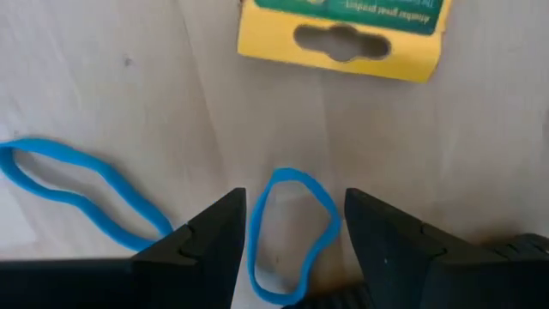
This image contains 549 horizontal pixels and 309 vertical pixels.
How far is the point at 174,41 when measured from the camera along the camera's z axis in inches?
4.10

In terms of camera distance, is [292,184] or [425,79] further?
[292,184]

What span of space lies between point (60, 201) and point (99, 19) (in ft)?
0.255

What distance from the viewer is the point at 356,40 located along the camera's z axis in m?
0.095

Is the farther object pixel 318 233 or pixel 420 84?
pixel 318 233

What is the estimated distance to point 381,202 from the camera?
0.091 m

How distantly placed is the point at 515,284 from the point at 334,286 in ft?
0.360

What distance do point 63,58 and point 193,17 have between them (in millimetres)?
53

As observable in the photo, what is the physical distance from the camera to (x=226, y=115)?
0.113m

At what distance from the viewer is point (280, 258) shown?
0.444 feet

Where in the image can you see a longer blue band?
[77, 193]

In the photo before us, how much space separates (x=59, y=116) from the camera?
0.112 metres

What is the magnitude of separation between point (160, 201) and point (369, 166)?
94mm

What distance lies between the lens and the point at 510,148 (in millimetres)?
120

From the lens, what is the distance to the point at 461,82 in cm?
11.1

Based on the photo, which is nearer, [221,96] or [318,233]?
[221,96]

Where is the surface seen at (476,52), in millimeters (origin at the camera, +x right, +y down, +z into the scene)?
(79, -39, 108)

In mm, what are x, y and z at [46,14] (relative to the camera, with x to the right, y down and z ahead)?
(-82, -50, 100)
